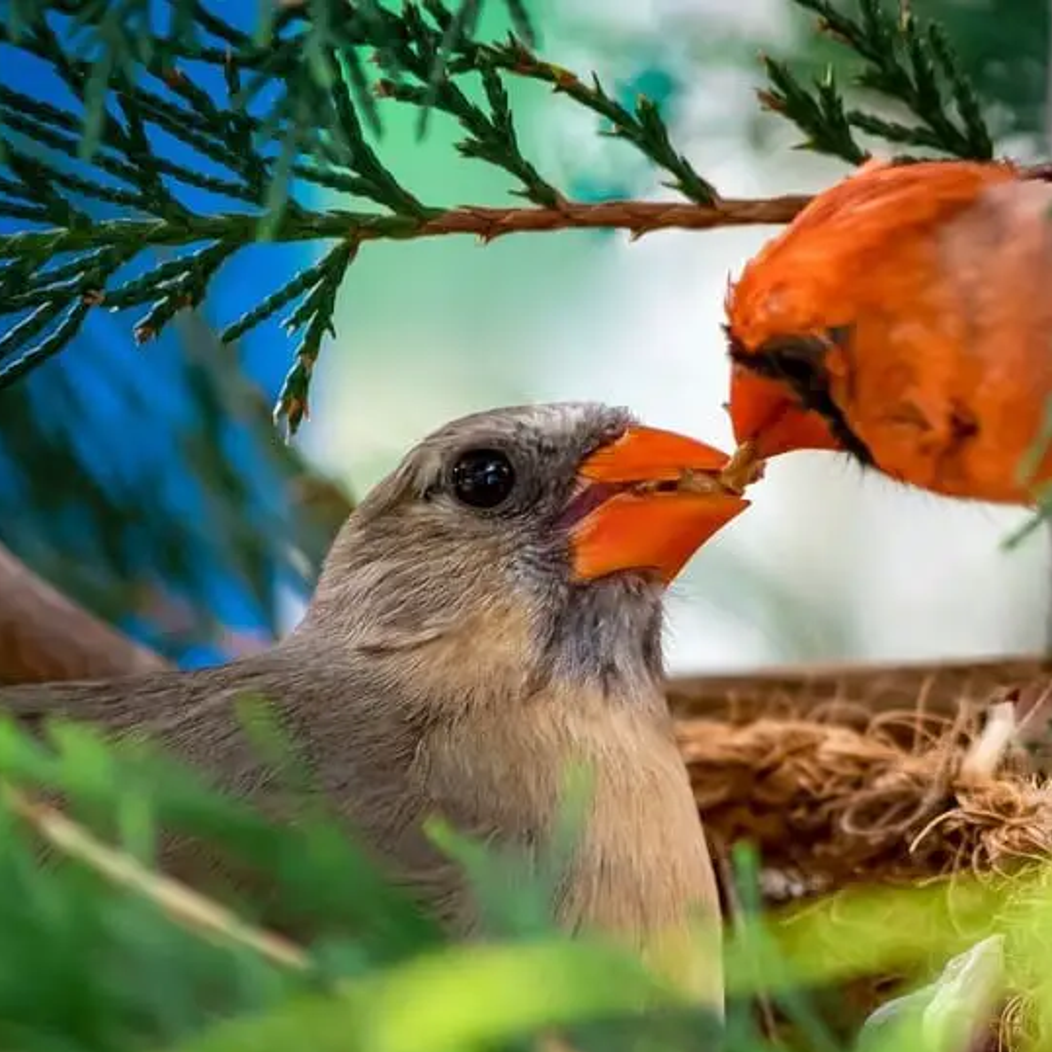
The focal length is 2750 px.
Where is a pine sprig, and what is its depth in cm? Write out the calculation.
Position in the image: (611, 112)
Endpoints: (485, 45), (719, 196)
Size in pixels = sqrt((719 - 485)^2 + (196 - 45)^2) = 278 px
Real size ≈ 2.6 cm
Distance from the camera = focal length * real size / size in pixels = 2750 * 2.6 / 278 = 25.7 cm
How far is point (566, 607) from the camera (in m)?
0.285
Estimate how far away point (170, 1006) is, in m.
0.155
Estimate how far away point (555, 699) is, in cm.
27.7
